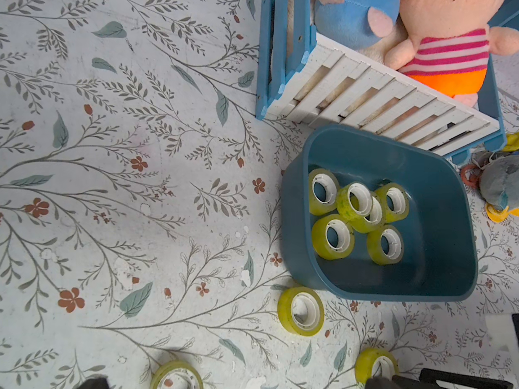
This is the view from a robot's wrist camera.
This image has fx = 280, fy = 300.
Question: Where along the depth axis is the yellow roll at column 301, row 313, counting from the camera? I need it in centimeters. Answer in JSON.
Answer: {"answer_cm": 30.5}

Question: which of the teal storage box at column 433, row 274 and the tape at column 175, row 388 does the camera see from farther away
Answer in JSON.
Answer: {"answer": "teal storage box"}

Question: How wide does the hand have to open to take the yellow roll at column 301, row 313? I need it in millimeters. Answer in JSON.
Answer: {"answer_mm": 51}

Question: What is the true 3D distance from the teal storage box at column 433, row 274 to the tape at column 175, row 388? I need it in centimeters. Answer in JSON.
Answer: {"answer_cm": 35.0}

